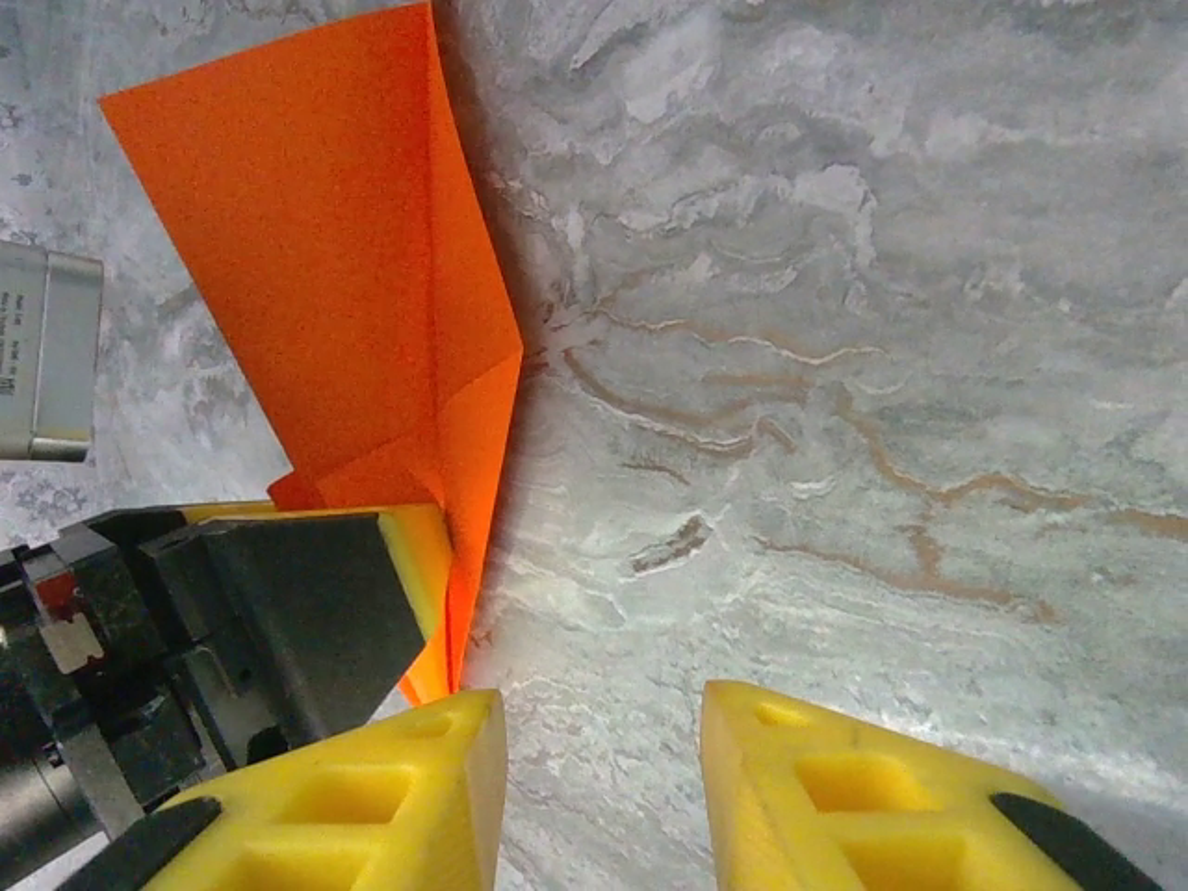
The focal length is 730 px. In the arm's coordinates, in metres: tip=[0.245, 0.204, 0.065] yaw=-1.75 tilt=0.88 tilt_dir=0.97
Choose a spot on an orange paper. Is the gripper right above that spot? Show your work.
Orange paper: at (299, 162)
Spot straight below the gripper: (817, 621)
Error right in the picture ≈ -0.122 m
Error up in the picture ≈ 0.098 m
Picture right, in the arm's axes = (cos(yaw), sin(yaw)) = (cos(-1.75), sin(-1.75)) = (-0.178, -0.984)
Picture up, in the arm's axes = (-sin(yaw), cos(yaw)) = (0.984, -0.178)
Move = error right × picture right + error up × picture up = -0.122 × (-0.178, -0.984) + 0.098 × (0.984, -0.178) = (0.118, 0.103) m
Target = tip + move = (0.245, 0.204) + (0.118, 0.103) = (0.363, 0.307) m
Length of the move = √(0.118² + 0.103²) = 0.157 m
Lined up (within 0.02 m)? 0.157 ≥ 0.02, so no
